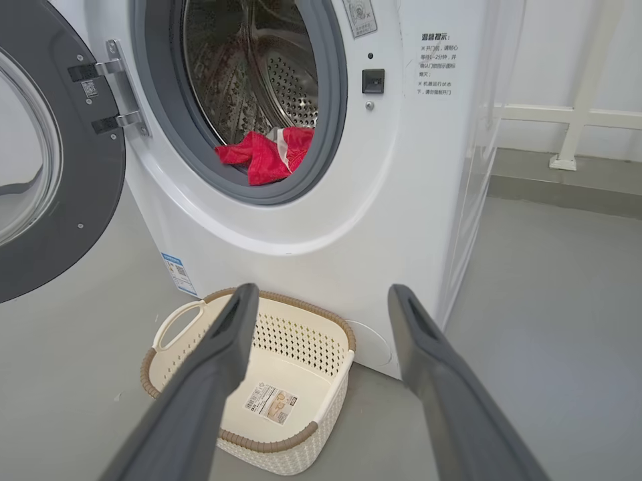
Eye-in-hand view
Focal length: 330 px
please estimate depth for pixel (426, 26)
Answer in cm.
around 28.1 centimeters

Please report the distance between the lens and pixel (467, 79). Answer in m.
around 0.287 meters

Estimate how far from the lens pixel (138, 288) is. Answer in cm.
around 86.7 centimeters

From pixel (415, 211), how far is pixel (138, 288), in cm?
around 79.4 centimeters

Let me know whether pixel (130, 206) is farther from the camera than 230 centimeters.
no

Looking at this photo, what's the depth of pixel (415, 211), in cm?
around 37.0 centimeters

